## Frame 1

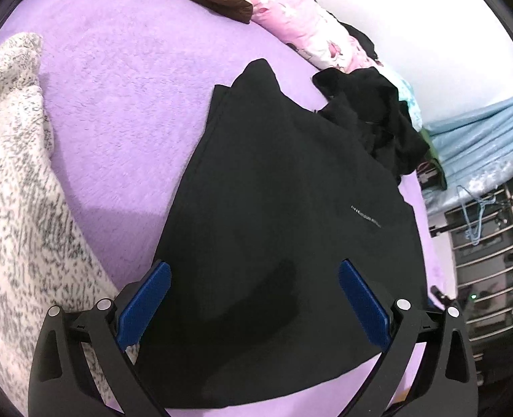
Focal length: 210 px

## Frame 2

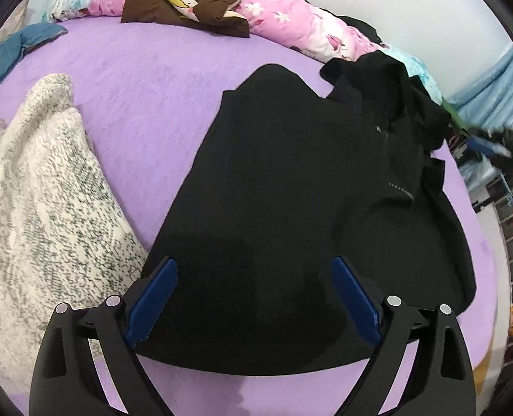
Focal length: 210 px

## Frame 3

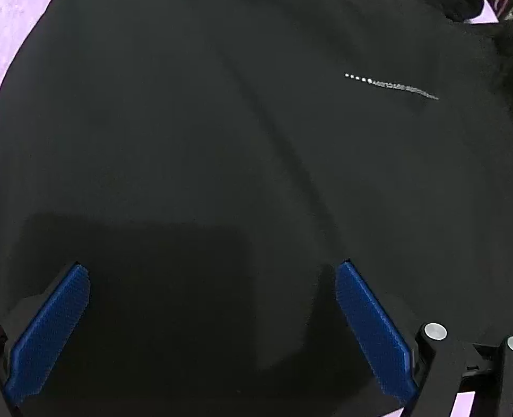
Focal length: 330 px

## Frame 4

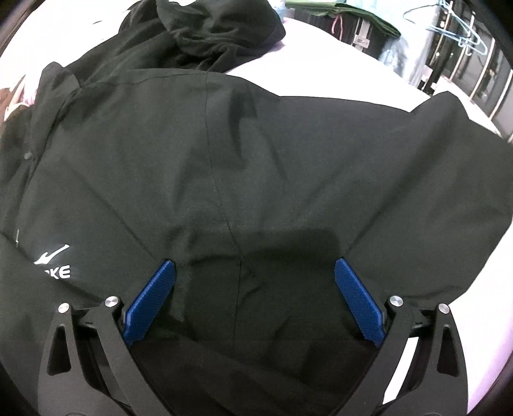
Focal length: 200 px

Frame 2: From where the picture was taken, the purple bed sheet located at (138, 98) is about 23 cm away.
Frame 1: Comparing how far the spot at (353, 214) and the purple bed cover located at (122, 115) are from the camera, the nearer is the purple bed cover located at (122, 115).
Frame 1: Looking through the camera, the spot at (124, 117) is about 16 cm away.
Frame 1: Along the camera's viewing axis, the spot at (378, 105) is 49 cm out.
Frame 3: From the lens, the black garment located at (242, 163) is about 15 cm away.
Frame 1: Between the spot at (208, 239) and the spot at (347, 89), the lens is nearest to the spot at (208, 239).
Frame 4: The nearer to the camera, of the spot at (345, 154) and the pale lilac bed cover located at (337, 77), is the spot at (345, 154).
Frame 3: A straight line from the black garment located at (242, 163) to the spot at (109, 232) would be 7 cm long.
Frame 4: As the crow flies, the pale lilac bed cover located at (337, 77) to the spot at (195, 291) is 31 cm.
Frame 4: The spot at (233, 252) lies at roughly 11 cm from the camera.
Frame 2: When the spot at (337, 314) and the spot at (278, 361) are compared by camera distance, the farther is the spot at (337, 314).
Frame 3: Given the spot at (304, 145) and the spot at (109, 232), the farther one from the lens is the spot at (304, 145).
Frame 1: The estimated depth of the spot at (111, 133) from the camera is 14 cm.
